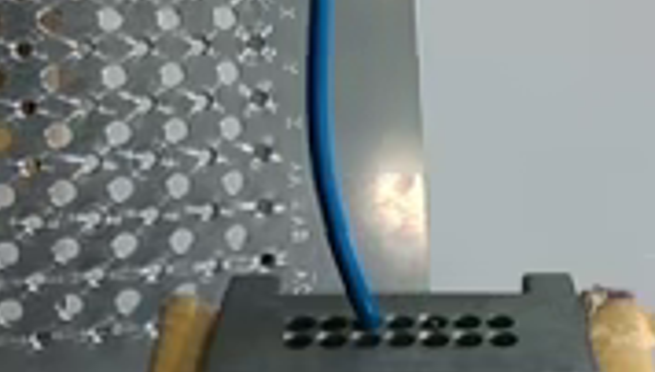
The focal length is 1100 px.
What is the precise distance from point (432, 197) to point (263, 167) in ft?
0.252

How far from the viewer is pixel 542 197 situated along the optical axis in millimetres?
460

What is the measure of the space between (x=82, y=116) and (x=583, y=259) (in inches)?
8.49

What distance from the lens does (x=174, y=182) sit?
407 mm

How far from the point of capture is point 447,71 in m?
0.451

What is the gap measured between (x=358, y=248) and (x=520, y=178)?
82mm

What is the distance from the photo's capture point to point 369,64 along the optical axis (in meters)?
0.421

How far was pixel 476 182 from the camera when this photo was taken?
45.3 cm

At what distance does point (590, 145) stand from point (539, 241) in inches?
1.83

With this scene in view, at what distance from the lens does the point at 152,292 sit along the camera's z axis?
40.6 cm

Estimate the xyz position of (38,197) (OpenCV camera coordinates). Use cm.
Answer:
(-10.1, 0.4, 39.6)

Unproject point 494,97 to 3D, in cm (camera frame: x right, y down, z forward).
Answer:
(6.9, -3.7, 45.4)

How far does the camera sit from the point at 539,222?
0.461 meters

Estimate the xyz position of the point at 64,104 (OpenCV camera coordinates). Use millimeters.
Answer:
(-93, -29, 398)

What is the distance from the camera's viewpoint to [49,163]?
397mm

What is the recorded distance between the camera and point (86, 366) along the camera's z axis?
401 mm

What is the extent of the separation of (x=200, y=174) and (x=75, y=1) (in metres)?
0.075

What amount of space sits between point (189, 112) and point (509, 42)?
0.140 meters
